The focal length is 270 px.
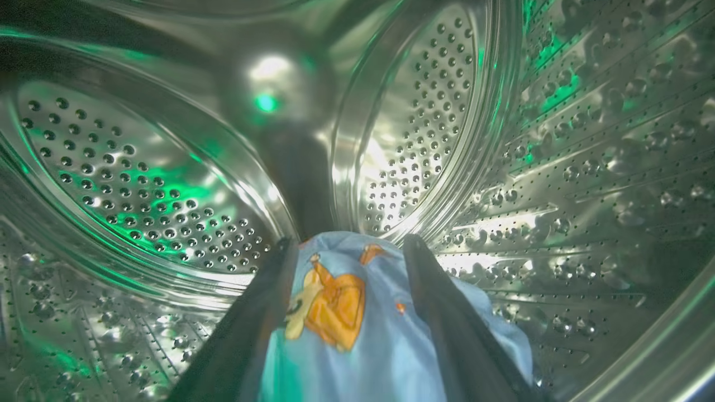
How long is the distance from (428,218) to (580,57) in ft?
0.695

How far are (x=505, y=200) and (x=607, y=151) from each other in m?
0.098

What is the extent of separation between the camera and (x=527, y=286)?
25.8 cm

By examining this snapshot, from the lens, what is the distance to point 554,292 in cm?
23.8

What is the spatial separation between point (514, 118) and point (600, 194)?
0.110m

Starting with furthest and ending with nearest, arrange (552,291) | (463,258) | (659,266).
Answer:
(463,258), (552,291), (659,266)

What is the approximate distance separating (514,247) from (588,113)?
5.47 inches

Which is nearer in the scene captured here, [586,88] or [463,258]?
[586,88]

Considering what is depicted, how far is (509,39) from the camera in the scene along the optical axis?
0.260m

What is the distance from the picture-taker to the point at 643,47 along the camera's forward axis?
182 mm

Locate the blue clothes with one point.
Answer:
(335,318)

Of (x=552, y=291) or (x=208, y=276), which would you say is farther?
(x=208, y=276)

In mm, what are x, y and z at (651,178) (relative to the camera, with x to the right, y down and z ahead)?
(211, -10, 186)

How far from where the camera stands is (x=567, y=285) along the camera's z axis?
0.230m

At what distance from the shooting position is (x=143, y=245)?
285 millimetres

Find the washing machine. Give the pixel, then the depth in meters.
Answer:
(558, 168), 0.249 meters

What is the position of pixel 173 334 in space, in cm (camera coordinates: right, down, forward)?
(-17.5, 13.6, 25.6)

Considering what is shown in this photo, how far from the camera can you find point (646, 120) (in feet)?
0.611

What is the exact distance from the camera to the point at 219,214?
30.3 centimetres
